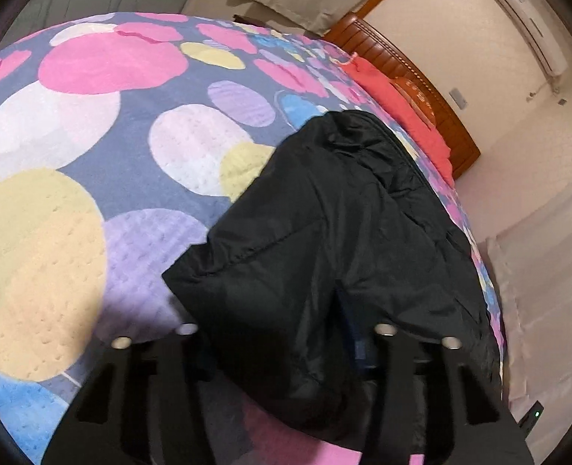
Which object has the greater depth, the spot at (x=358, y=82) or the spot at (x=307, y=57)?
That would be the spot at (x=358, y=82).

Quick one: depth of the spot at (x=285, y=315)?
The spot at (x=285, y=315) sits about 4.3 inches away.

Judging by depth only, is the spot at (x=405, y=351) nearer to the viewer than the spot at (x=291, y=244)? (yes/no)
yes

